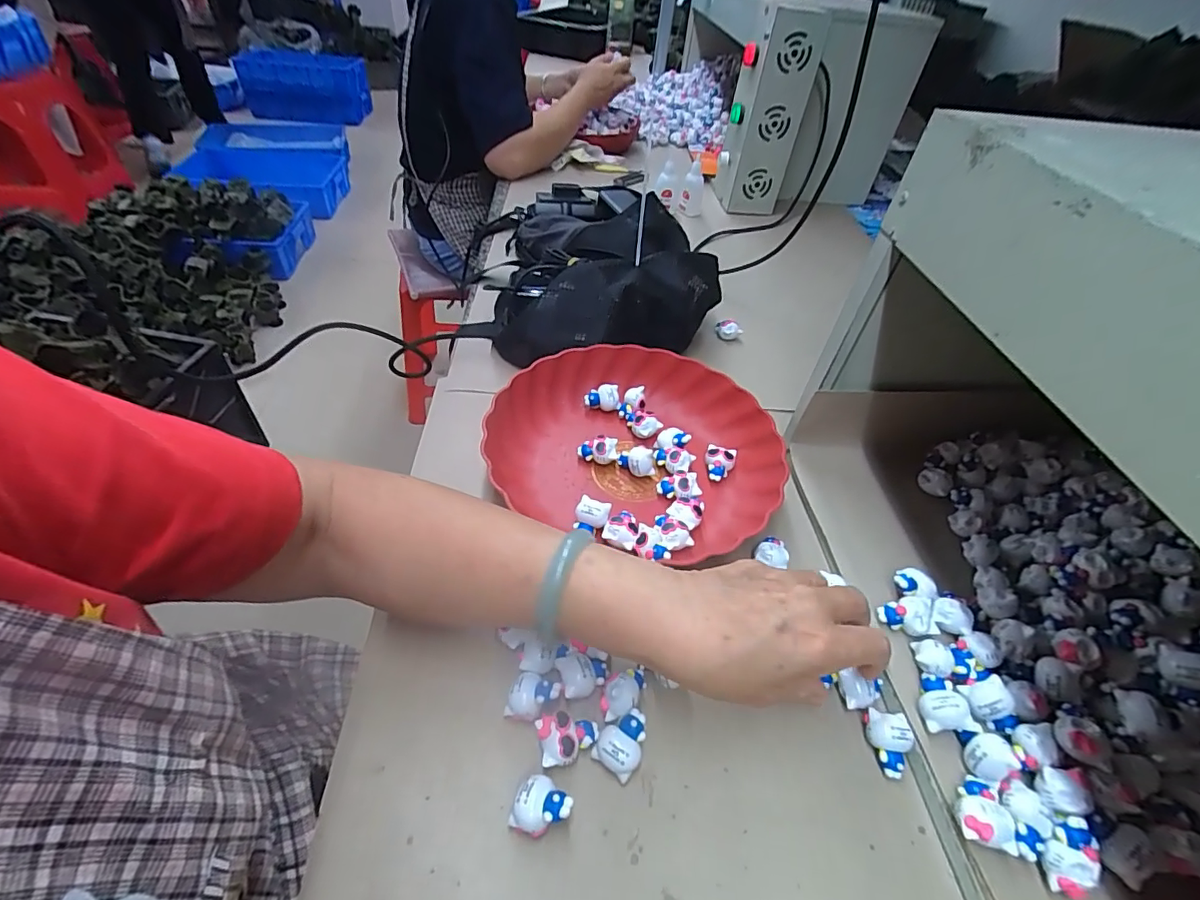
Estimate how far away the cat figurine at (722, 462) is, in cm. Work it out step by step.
Edges: (714, 444), (714, 481)
True size ~ 3.3 cm
Apparent size = 481 - 444 = 37 px
Focal length ~ 520 px
Depth = focal length * true size / apparent size = 520 * 3.3 / 37 = 46.4 cm
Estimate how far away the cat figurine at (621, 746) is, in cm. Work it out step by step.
Edges: (644, 715), (605, 769)
True size ~ 3.8 cm
Apparent size = sqrt((644 - 605)**2 + (769 - 715)**2) = 67 px
Depth = focal length * true size / apparent size = 520 * 3.8 / 67 = 29.5 cm
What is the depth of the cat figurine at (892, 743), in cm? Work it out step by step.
Edges: (868, 707), (901, 778)
True size ~ 4.8 cm
Apparent size = sqrt((901 - 868)**2 + (778 - 707)**2) = 78 px
Depth = focal length * true size / apparent size = 520 * 4.8 / 78 = 32.0 cm
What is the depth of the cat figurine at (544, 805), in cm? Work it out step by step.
Edges: (551, 779), (510, 828)
True size ~ 3.4 cm
Apparent size = sqrt((551 - 510)**2 + (828 - 779)**2) = 64 px
Depth = focal length * true size / apparent size = 520 * 3.4 / 64 = 27.6 cm
